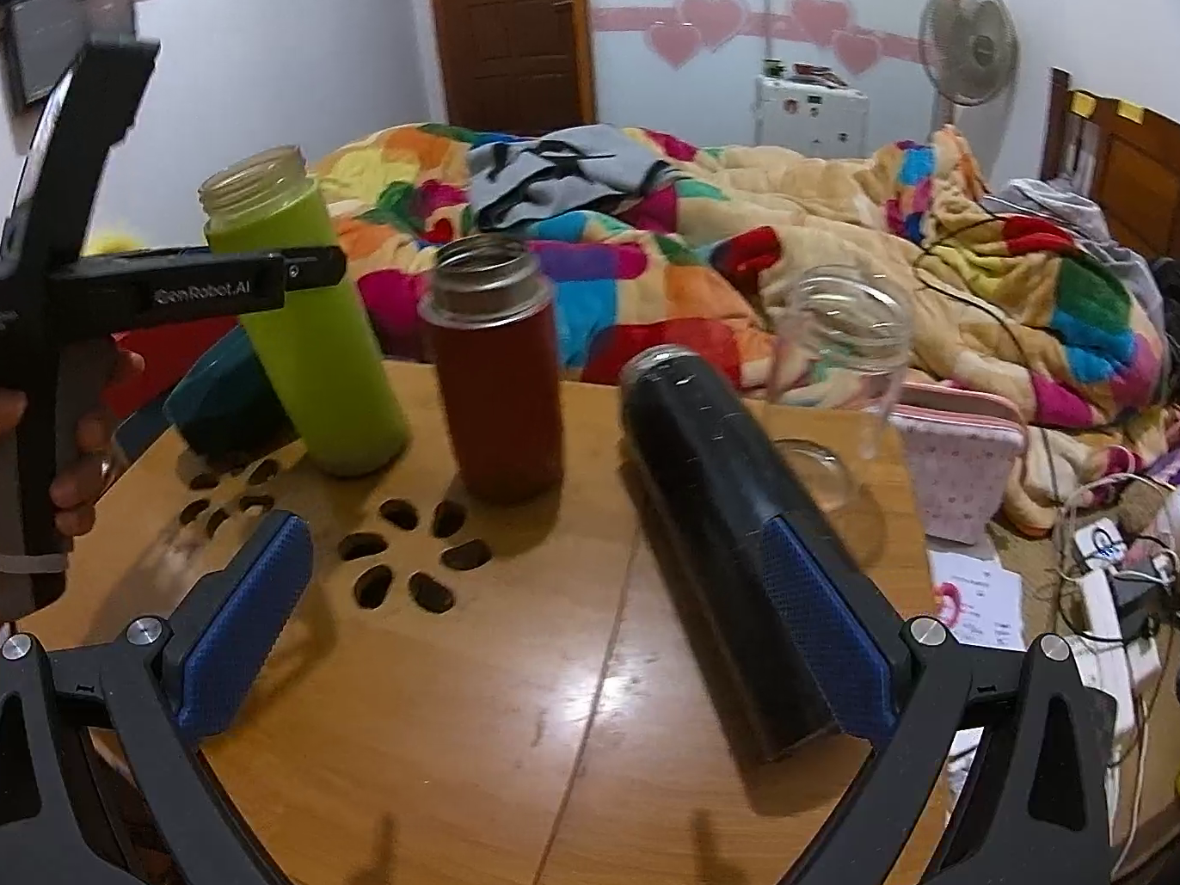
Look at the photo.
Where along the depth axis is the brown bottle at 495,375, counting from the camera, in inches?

Approximately 9.1 in.

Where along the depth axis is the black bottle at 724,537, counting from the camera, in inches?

Approximately 7.5 in.

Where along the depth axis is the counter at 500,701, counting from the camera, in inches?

Approximately 7.3 in.

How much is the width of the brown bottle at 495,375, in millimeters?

56 mm

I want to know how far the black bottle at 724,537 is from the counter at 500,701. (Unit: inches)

My estimate is 4.4 in.

